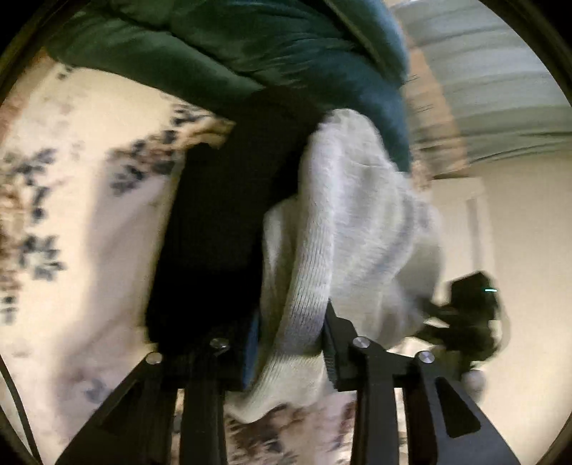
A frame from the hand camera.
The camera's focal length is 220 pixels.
Of the two, the spot at x=442, y=86 and the spot at x=304, y=425, which one is farther back?
Answer: the spot at x=442, y=86
What's the distance from my viewpoint to the spot at x=122, y=216?
Answer: 18.6 centimeters
Please compare the spot at x=309, y=218 and the spot at x=384, y=134 and say which is nearer to the camera.
Answer: the spot at x=309, y=218
how about the spot at x=399, y=378, is it farther than 3 centimeters from the camera
Write 1 for yes and 0 for no.
Answer: 1
Work out how far the spot at x=163, y=218 is from the camera's viewpoint.
Answer: 21.7 centimeters
